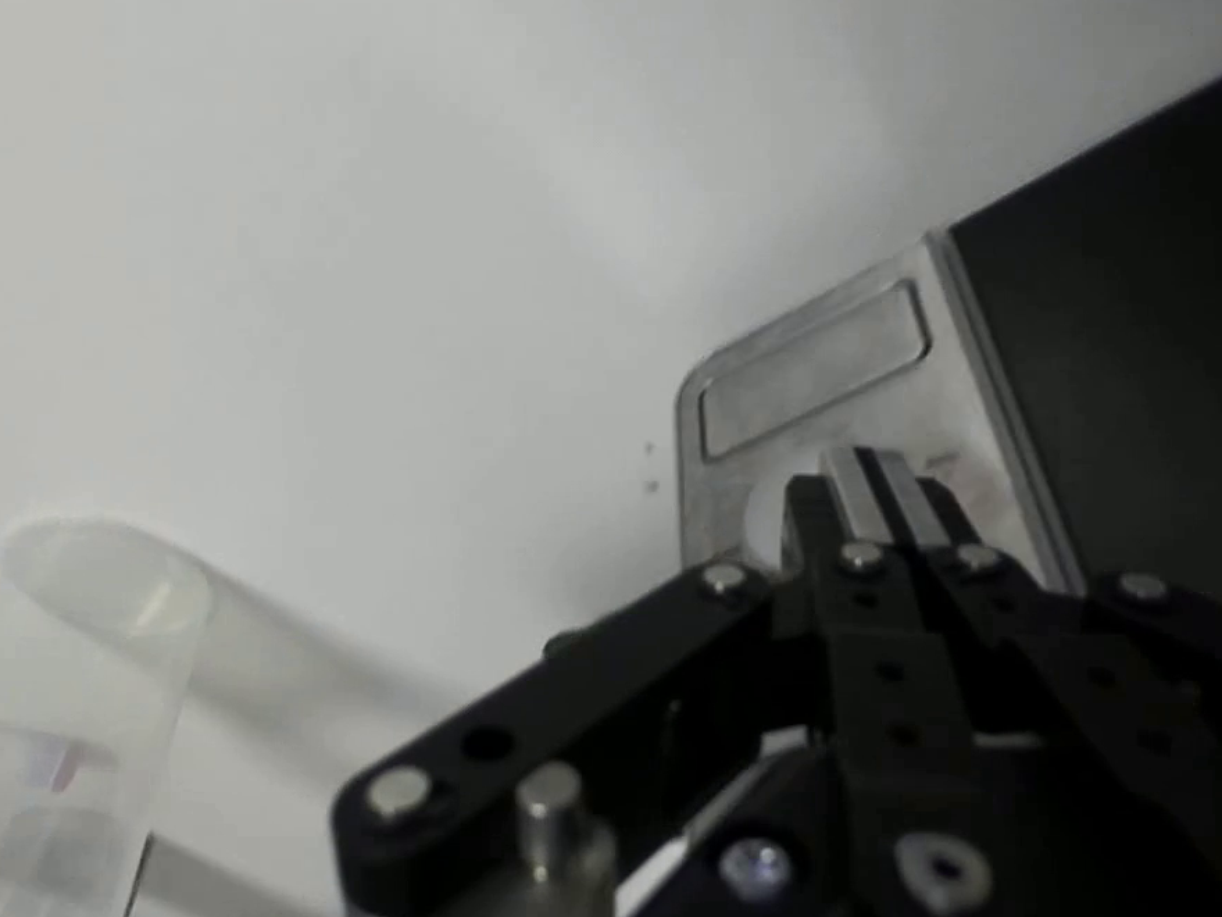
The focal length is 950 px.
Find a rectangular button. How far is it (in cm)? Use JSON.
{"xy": [815, 370], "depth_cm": 22.9}
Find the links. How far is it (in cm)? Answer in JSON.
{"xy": [570, 682], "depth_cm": 10.3}
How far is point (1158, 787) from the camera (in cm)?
8.0
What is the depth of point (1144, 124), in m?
0.21
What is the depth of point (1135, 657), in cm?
10.1
